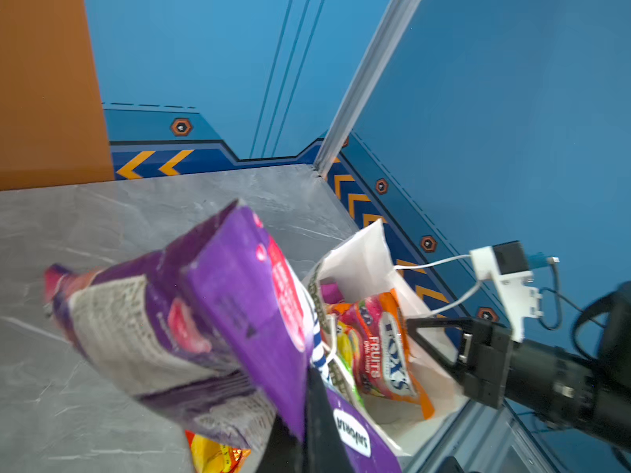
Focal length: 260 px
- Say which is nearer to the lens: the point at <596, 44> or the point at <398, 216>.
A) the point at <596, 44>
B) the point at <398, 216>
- A)
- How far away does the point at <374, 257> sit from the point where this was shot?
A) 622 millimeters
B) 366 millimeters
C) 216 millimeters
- B)
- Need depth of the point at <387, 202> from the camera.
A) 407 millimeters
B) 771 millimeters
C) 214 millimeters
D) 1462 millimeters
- B)
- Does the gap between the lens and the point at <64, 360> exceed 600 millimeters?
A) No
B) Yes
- A)
